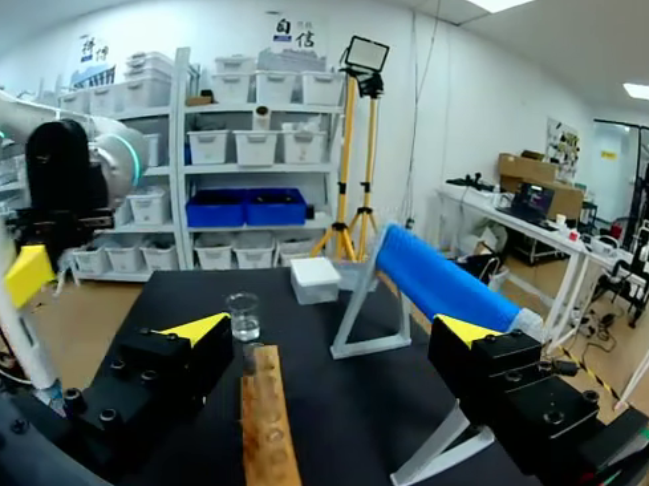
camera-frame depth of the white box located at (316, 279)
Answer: about 0.67 meters
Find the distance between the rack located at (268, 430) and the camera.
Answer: about 0.27 meters
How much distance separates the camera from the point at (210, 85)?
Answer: about 1.93 meters
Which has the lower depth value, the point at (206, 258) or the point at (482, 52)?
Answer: the point at (206, 258)
